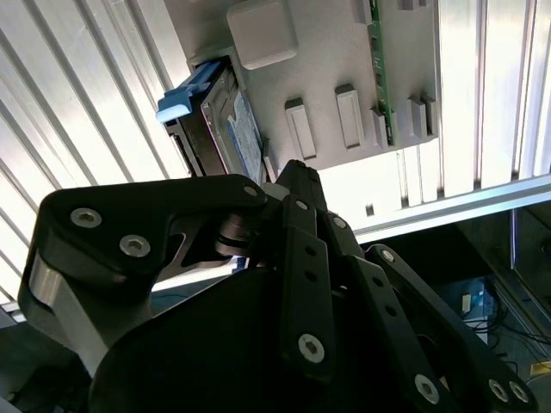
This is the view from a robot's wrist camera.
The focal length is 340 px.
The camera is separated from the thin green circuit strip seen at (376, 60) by 28.2 centimetres.
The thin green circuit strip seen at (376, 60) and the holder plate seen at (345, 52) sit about 2.7 centimetres from each other.
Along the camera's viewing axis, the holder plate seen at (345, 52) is 28.7 centimetres out.
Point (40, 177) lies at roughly 35.3 centimetres from the camera.
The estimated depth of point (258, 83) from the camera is 30.0 centimetres.
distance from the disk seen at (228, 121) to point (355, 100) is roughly 14.3 centimetres
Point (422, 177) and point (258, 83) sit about 19.8 centimetres from each other.
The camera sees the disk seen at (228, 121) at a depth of 20.7 centimetres.
